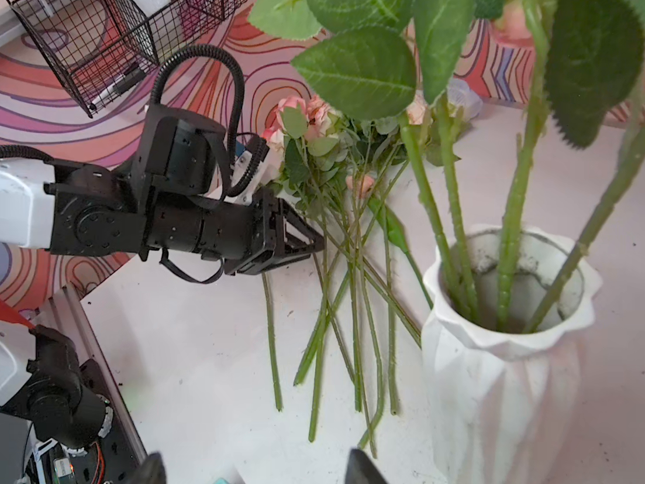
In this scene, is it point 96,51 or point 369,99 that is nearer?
point 369,99

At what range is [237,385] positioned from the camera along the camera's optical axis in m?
0.461

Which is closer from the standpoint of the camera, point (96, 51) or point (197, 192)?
point (197, 192)

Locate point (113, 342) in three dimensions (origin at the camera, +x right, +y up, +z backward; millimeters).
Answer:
(-318, -143, -547)

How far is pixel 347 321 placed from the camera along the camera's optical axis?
491mm

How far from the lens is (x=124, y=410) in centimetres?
47.1

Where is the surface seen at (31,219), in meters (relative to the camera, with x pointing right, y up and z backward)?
(-0.223, 0.016, -0.266)

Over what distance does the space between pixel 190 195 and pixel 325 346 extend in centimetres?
23.5

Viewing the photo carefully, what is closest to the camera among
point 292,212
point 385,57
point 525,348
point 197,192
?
point 385,57

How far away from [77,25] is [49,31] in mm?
41

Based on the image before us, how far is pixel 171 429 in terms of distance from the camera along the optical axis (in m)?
0.440

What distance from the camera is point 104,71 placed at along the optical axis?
0.574m

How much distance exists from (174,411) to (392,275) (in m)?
0.314

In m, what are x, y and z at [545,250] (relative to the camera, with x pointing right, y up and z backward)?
(0.106, -0.004, -0.218)

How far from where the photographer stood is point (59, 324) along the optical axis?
59.9cm

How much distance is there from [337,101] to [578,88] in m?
0.077

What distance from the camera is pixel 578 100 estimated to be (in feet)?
0.382

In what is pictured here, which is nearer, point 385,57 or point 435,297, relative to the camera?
point 385,57

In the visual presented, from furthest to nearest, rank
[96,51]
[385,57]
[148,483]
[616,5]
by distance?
[96,51], [385,57], [616,5], [148,483]

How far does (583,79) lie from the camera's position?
11.4cm

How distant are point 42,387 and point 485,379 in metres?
0.399

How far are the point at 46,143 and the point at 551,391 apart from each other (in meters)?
0.690

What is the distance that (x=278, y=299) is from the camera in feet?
1.758
